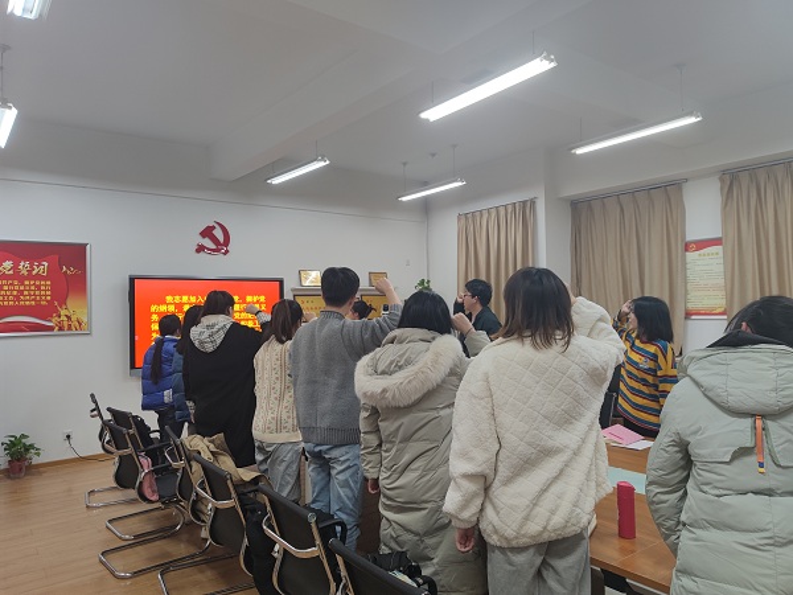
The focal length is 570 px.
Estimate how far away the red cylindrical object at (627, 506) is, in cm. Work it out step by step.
Endpoints: (625, 481), (626, 539)
True size ≈ 20.1 cm
Apparent size = √((626 - 625)² + (539 - 481)²) = 58 px
Distance from the camera = focal length · true size / apparent size = 570 · 20.1 / 58 = 197.5 cm
